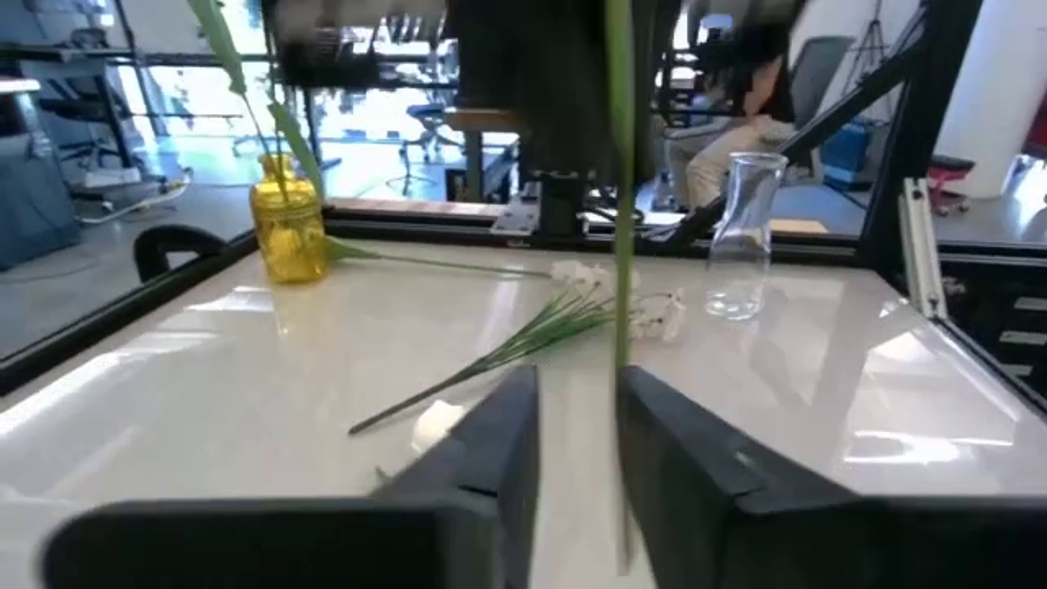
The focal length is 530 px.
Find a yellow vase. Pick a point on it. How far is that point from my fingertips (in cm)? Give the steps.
Where the fingertips would meet: pixel (578, 392), depth ≈ 11.0 cm
Yellow vase: pixel (288, 223), depth ≈ 51.7 cm
Forward = object depth − fingertip depth = 51.7 − 11.0 = 40.7 cm
Right of the fingertips ≈ -24.5 cm
Down from the fingertips ≈ -9.4 cm
Total distance = √(forward² + right² + down²) = √(40.7² + (-24.5)² + (-9.4)²) = 48.4 cm
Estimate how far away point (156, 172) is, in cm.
379.5
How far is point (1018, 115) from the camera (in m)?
3.197
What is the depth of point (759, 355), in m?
0.430
